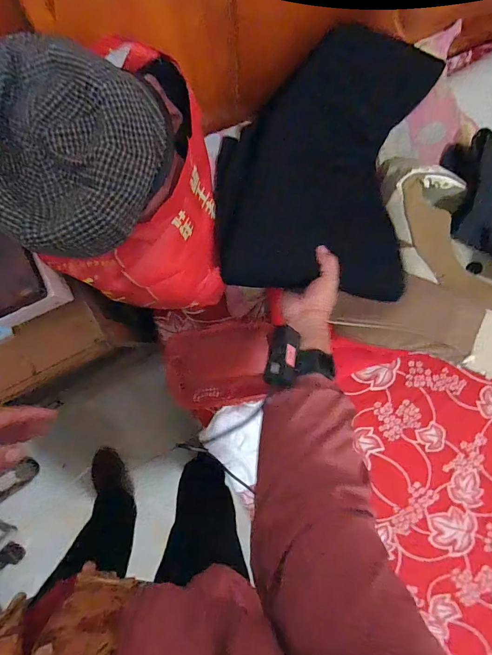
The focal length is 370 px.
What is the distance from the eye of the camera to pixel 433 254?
2.208 feet

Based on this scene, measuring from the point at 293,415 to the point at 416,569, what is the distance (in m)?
0.634

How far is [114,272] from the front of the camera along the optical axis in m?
0.515

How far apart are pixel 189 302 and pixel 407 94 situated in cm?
50.0

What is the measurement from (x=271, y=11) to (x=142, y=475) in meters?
1.286

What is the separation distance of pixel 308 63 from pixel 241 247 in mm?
310

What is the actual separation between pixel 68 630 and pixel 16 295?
0.387 metres

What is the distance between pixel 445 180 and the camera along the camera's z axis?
2.123ft

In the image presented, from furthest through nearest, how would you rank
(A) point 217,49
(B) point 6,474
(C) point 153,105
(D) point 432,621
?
(B) point 6,474
(D) point 432,621
(A) point 217,49
(C) point 153,105

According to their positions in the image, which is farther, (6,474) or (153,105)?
(6,474)

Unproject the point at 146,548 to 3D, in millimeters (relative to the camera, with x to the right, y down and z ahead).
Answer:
(-321, 711, 1193)

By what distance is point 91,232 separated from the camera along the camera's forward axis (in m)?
0.373

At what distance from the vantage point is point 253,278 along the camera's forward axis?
0.600m

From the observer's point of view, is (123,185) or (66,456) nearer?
(123,185)

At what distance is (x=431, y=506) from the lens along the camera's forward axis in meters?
0.792

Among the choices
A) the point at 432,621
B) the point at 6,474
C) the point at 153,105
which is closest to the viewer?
the point at 153,105

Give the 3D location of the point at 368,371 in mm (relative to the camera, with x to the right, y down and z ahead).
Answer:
(257, 92, 781)

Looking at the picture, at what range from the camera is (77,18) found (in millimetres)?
433

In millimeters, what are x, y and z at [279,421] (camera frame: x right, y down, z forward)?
(38, 107, 423)

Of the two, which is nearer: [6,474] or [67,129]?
[67,129]

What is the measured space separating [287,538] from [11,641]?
0.644ft

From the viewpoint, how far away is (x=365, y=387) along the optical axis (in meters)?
0.783

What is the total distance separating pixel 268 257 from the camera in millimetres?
598
